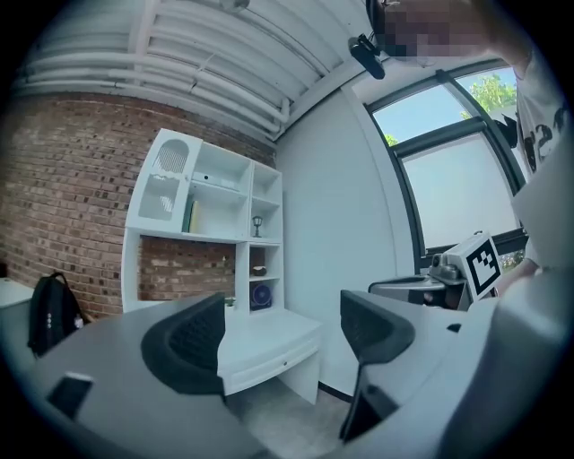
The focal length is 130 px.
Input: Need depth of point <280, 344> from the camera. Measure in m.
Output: 0.528
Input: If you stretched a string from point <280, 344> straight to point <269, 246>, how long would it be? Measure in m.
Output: 0.694
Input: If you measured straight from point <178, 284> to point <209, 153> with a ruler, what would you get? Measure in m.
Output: 1.020
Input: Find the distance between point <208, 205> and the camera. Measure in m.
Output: 1.001
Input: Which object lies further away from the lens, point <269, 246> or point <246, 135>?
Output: point <246, 135>
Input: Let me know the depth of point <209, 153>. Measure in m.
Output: 0.892
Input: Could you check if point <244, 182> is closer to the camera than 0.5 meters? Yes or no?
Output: no
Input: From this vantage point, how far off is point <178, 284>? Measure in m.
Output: 0.812
